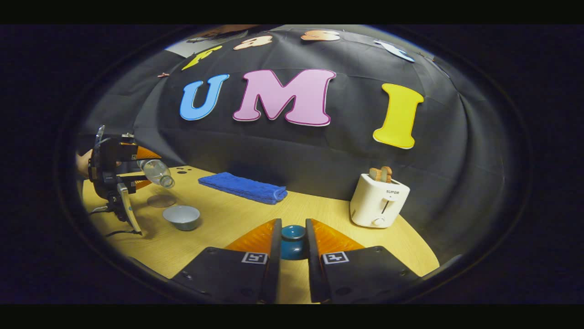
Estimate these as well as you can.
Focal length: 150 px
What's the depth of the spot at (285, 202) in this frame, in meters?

0.496 m

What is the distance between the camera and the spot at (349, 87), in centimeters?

43.2 cm

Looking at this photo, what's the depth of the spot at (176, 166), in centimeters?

70.8 cm

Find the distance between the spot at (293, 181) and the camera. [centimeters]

58.6 cm

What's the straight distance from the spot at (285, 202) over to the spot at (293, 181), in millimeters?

119 mm

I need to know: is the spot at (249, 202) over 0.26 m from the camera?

yes

